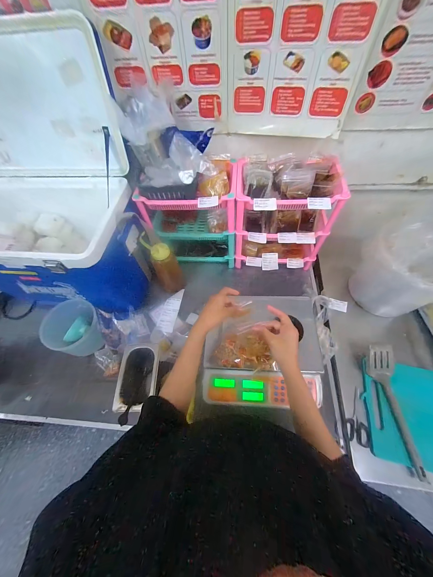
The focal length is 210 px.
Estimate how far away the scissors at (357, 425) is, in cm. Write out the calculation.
Edge pixels: (355, 387), (368, 448)
Actual size across the view ≈ 17.1 cm
Size in pixels = √((368 - 355)² + (448 - 387)²) = 62 px
Distance = focal length × actual size / size in pixels = 210 × 17.1 / 62 = 57.9 cm
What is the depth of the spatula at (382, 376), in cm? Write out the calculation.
Edge pixels: (382, 345), (419, 480)
Actual size across the view ≈ 38.3 cm
Size in pixels = √((419 - 382)² + (480 - 345)²) = 140 px
Distance = focal length × actual size / size in pixels = 210 × 38.3 / 140 = 57.4 cm
